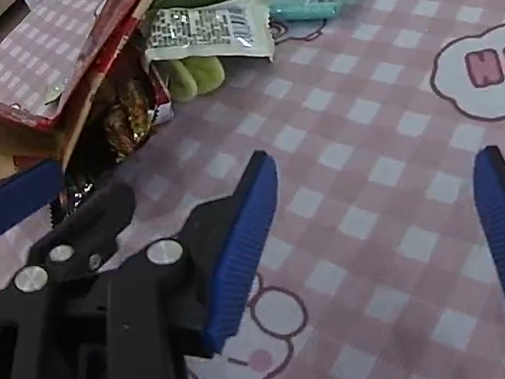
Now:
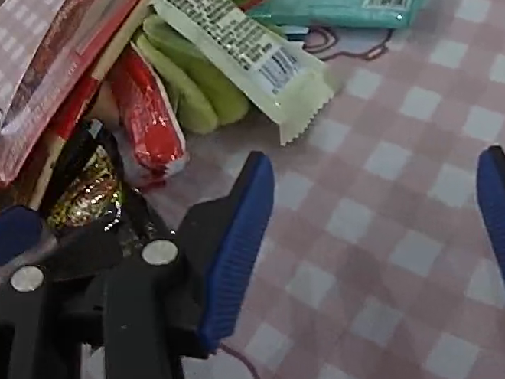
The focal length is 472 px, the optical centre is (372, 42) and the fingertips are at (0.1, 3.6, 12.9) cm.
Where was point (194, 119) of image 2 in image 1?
[182, 89]
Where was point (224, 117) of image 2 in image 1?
[204, 87]
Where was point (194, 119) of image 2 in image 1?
[182, 89]
